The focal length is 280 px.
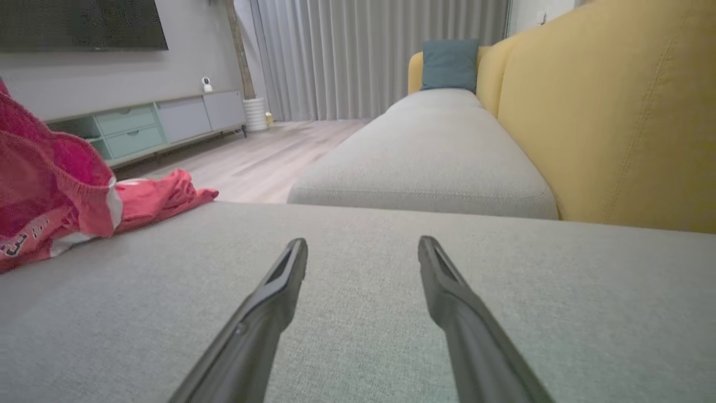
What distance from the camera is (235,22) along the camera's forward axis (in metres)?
2.962

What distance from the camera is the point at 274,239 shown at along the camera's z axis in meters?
0.318

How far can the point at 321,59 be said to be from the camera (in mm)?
3472

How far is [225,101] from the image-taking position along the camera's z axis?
2702 millimetres

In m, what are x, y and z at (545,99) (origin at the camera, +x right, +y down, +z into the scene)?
(0.459, -0.306, 0.661)

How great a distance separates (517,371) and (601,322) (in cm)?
18.4

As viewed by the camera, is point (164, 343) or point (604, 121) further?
point (604, 121)

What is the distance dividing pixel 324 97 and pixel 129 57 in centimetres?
210.9

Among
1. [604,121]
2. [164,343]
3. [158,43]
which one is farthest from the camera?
[158,43]

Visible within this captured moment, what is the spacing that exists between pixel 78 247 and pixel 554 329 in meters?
0.542

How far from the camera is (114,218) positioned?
1.151 feet

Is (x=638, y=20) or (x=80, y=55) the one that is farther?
(x=80, y=55)

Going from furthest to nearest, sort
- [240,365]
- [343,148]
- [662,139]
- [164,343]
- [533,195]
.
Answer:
[343,148], [533,195], [662,139], [164,343], [240,365]

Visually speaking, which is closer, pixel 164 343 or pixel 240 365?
pixel 240 365

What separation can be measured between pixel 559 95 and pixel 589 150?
8.43 inches

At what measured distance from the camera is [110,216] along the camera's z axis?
0.346m

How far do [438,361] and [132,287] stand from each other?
0.935ft

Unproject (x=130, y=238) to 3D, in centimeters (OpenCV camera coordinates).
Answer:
(-30.4, 2.0, 36.0)

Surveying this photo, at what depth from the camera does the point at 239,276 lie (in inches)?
10.24

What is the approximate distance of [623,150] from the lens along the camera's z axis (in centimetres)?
37.8

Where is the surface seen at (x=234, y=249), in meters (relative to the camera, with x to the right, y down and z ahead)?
(-0.137, 0.029, 0.303)

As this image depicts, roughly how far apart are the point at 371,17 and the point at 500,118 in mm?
2751

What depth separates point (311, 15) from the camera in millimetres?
3274
